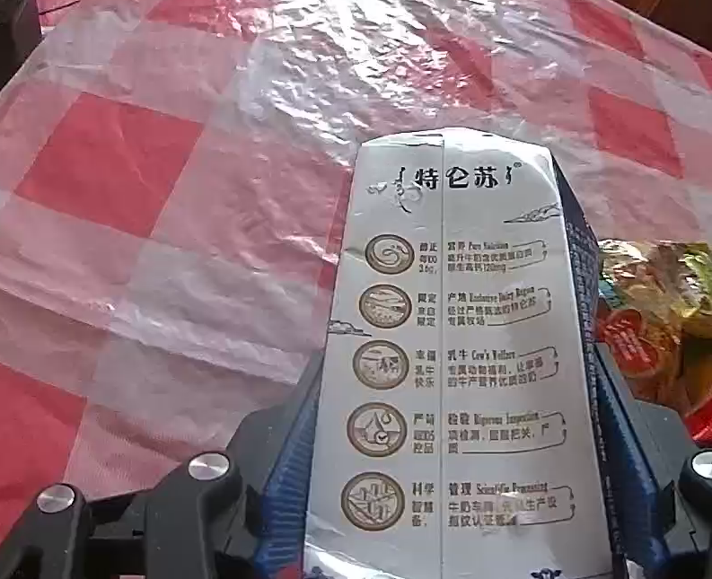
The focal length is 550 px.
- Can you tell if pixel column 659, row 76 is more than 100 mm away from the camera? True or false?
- true
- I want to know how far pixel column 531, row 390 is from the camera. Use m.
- 0.099 m
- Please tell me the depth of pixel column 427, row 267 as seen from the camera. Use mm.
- 118 mm
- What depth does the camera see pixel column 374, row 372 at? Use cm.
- 10.8 cm
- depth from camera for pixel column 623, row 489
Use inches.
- 3.2 in
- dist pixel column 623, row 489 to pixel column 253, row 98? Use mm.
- 188 mm
